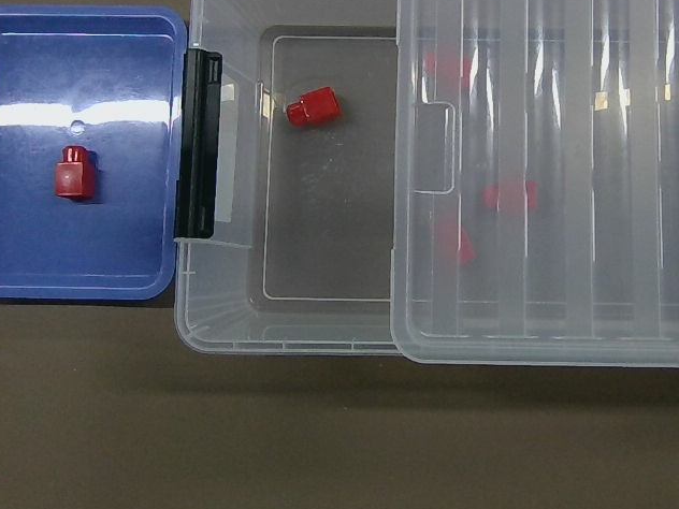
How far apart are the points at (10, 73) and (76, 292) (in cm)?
27.6
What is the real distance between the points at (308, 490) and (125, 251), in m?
0.338
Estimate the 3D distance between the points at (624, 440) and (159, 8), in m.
0.724
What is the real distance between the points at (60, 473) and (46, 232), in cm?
26.6
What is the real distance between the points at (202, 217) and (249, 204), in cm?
16.4
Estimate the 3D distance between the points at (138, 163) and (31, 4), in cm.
22.9
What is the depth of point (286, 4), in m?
0.880
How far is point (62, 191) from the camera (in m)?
0.818
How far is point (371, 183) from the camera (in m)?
0.851
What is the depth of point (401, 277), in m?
0.659
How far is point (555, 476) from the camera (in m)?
0.817
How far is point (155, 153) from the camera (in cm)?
85.1
